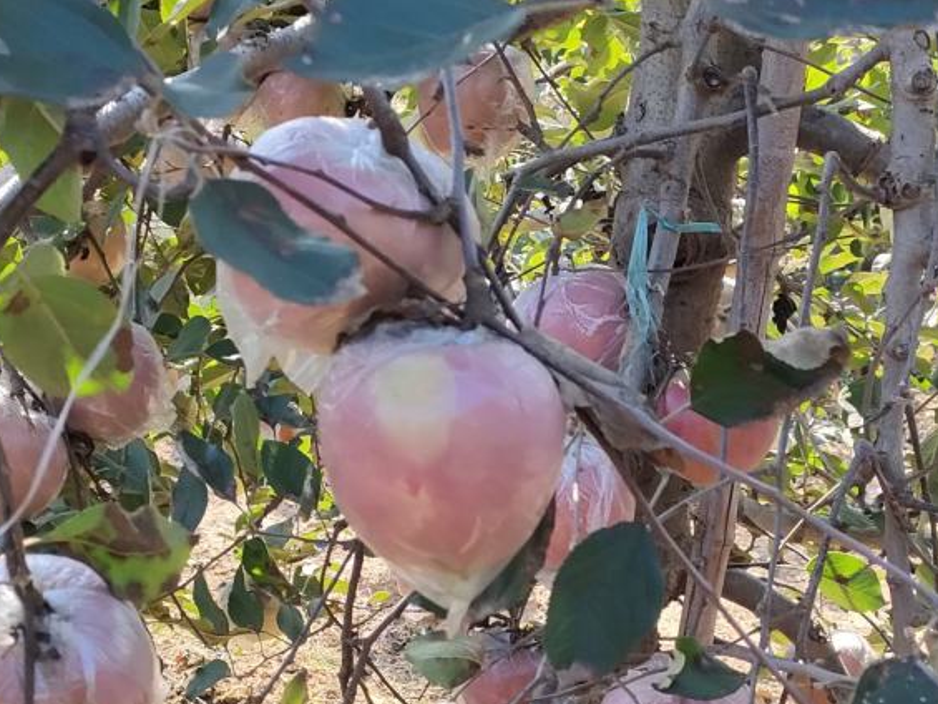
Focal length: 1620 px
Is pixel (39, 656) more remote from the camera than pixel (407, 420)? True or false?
true
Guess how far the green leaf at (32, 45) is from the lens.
43.4 cm
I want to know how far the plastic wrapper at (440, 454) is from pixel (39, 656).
20.9 cm
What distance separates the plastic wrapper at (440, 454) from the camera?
48.9 cm
